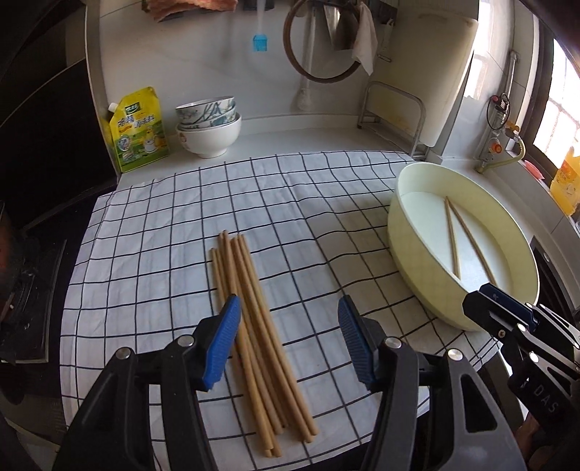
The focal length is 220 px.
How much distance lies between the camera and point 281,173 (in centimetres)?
38.3

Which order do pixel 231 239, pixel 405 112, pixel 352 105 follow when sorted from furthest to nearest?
pixel 352 105, pixel 405 112, pixel 231 239

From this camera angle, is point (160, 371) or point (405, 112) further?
point (405, 112)

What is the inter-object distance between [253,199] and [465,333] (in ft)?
1.185

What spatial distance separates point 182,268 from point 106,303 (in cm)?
11.9

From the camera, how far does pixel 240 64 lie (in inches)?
14.63

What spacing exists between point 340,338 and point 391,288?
0.091 m

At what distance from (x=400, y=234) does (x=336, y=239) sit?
8.4 centimetres

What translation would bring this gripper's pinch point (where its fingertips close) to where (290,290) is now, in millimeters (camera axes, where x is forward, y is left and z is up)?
(108, -1, -16)

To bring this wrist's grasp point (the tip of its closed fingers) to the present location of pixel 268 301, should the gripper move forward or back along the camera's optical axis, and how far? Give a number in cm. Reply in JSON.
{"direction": "forward", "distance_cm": 9.9}

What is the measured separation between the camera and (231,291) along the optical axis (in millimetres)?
223

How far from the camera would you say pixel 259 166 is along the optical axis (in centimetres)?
38.2

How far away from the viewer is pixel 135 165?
0.394 meters

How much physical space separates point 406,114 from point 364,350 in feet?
1.871

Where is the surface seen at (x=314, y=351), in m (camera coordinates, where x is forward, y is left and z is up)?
(0.196, -0.024, -0.104)

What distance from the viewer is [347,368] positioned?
185 millimetres

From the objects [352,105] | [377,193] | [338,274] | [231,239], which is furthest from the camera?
[352,105]

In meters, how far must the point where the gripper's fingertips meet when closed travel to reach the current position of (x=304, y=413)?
0.113

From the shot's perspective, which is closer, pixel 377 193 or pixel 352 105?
pixel 377 193

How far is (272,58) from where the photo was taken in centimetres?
38.3

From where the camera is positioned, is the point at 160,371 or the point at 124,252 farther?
the point at 124,252

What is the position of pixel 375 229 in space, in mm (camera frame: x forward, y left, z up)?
(311, -126, 21)

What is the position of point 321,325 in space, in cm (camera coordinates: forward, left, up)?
(21.4, -3.3, -8.3)

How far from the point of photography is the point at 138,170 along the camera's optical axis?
1.291 feet

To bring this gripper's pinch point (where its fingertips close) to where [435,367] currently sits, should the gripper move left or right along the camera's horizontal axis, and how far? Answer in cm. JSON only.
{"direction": "right", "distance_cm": 5.6}

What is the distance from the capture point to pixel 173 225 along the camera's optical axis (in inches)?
11.46

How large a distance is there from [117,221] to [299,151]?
38.5 cm
